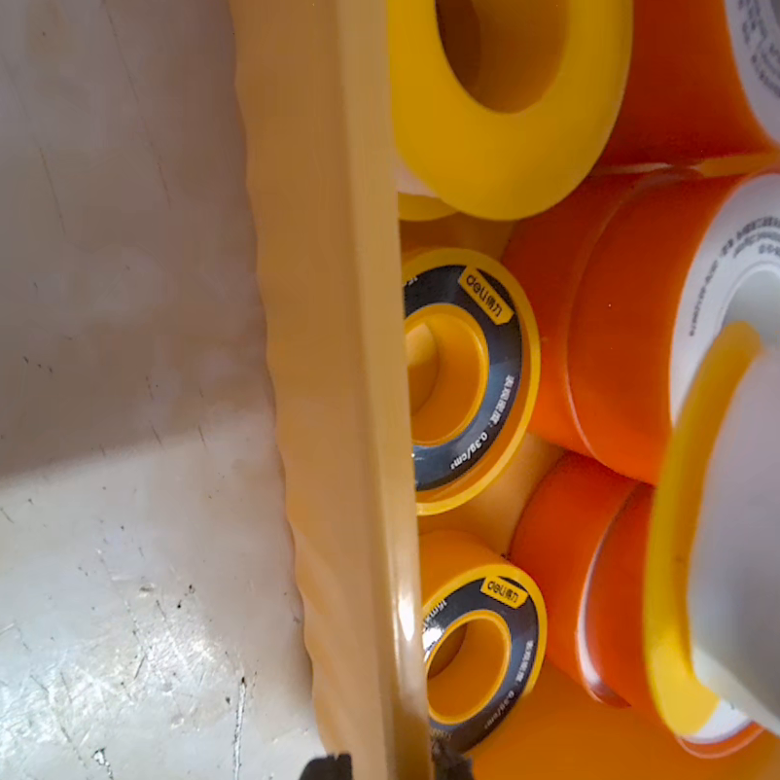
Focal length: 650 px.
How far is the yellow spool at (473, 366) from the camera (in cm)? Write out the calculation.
True span: about 4.9 cm
Opposite edges: (467, 249), (480, 490)
Apparent span = sqrt((480 - 467)^2 + (490 - 249)^2) = 241 px
Distance = focal length * true span / apparent span = 650 * 4.9 / 241 = 13.2 cm
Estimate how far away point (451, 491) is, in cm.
14.5
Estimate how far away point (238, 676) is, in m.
0.151
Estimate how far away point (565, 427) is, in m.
0.162
